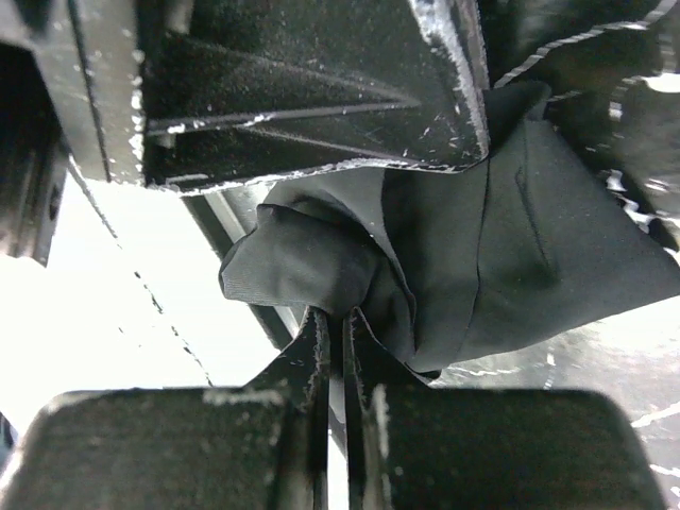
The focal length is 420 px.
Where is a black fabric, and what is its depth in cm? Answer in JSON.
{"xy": [494, 257], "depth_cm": 12.2}
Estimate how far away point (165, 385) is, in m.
0.263
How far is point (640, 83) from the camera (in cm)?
9.2
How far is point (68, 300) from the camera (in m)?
0.275
